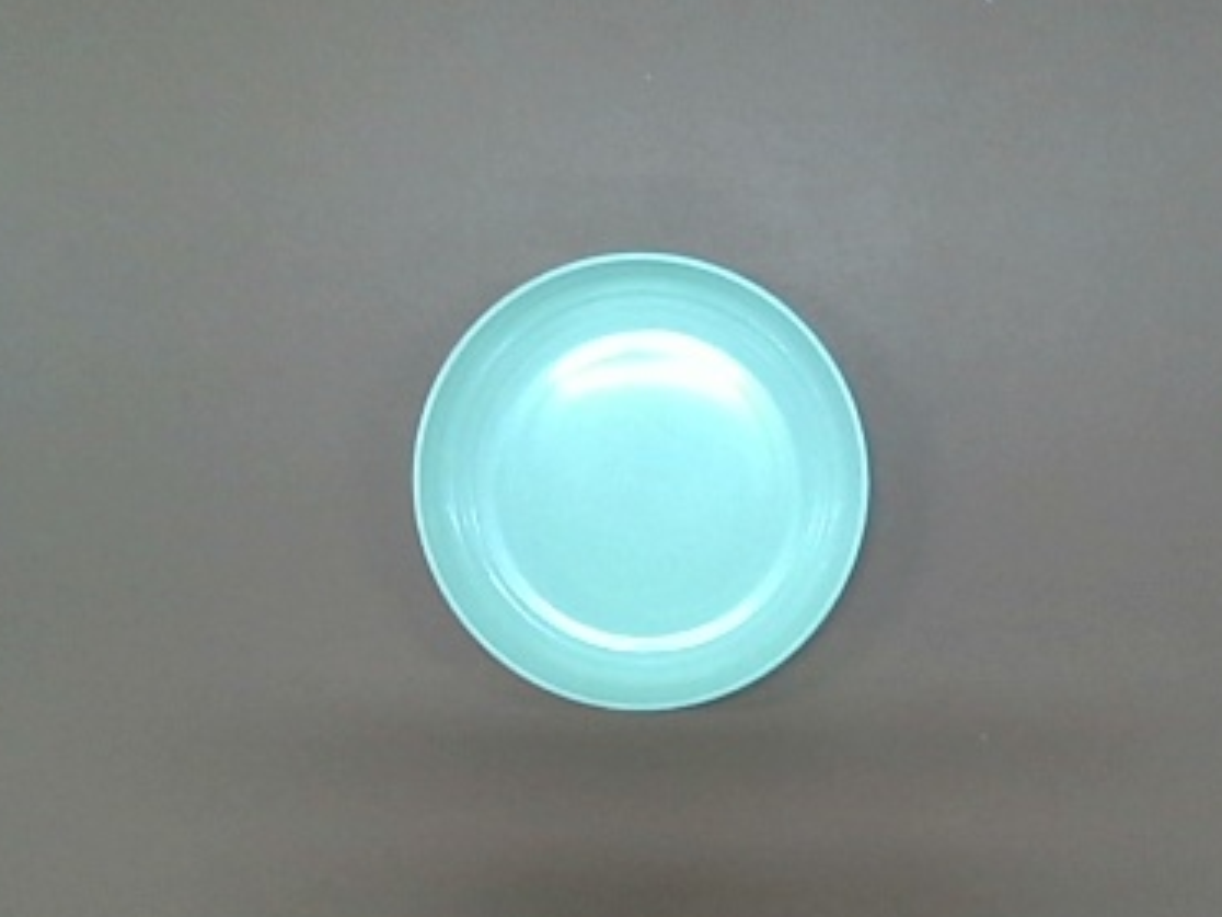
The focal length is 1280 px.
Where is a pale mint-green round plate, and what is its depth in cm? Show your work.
Location: (638, 435)
Edge pixels: (640, 254), (640, 708)
Size in the image = 708 - 254 = 454 px
Real size: about 19.7 cm
Depth = focal length * real size / size in the image = 1280 * 19.7 / 454 = 55.5 cm
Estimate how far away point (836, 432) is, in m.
0.555
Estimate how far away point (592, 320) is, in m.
0.562
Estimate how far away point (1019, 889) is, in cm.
59.9
